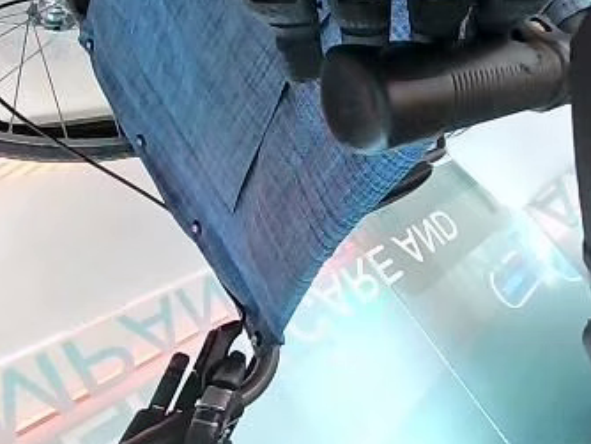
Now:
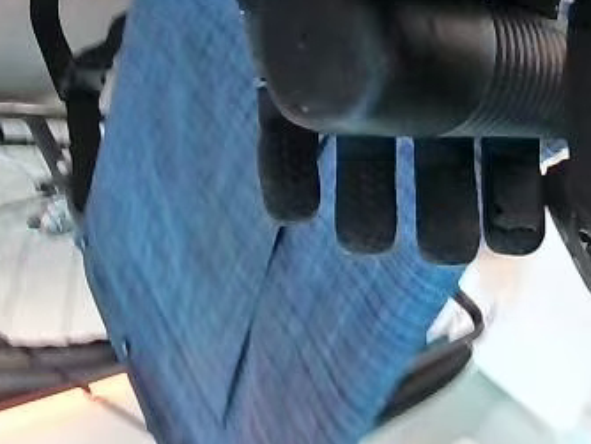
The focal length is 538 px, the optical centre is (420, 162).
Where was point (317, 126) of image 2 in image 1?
on the gripper
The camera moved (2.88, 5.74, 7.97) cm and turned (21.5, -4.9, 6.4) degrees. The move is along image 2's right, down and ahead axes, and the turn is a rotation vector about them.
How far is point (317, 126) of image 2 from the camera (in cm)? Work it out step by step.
Match in image 1: it moves with the camera, so can't triangulate
Depth: about 8.8 cm
